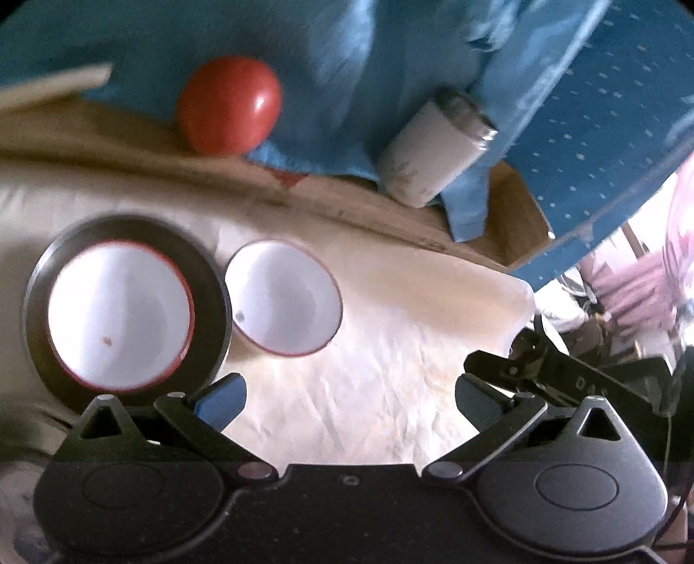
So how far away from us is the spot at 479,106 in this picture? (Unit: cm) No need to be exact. Roughly 24 centimeters
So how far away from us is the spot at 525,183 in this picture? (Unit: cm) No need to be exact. Roughly 35 centimeters
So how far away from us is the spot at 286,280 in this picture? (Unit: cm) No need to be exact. Roughly 25 centimeters
